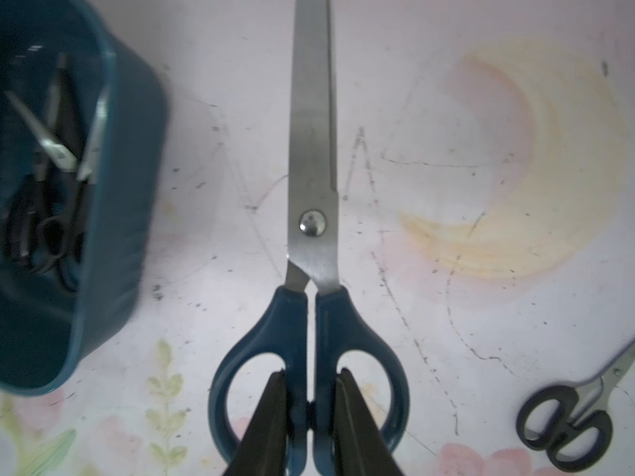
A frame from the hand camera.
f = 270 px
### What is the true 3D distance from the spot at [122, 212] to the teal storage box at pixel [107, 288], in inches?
As the crow flies, the spot at [122, 212] to the teal storage box at pixel [107, 288] is 2.1 in.

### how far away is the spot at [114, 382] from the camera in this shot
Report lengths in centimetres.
From the lens, the spot at [114, 382] is about 24.3 cm away.

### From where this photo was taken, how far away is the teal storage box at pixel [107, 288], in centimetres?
The teal storage box at pixel [107, 288] appears at a camera distance of 18.3 cm.

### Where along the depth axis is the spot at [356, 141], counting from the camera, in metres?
The z-distance from the camera to the spot at [356, 141] is 0.193 m.

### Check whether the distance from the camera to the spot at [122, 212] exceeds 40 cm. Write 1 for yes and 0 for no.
0

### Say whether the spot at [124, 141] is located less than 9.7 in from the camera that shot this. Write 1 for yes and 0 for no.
1

